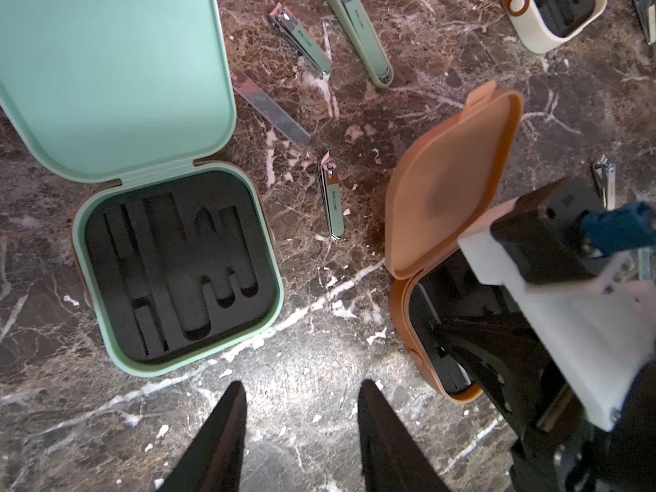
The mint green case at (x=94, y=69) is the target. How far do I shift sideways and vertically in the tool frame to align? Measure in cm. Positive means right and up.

[-10.1, 9.0]

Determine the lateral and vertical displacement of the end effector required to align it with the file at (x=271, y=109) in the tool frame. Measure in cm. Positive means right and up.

[-2.0, 6.6]

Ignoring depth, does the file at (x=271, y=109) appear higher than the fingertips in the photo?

yes

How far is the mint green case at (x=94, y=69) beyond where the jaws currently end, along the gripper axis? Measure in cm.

9.9

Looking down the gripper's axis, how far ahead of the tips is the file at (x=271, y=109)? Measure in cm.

16.6

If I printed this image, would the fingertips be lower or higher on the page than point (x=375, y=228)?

lower

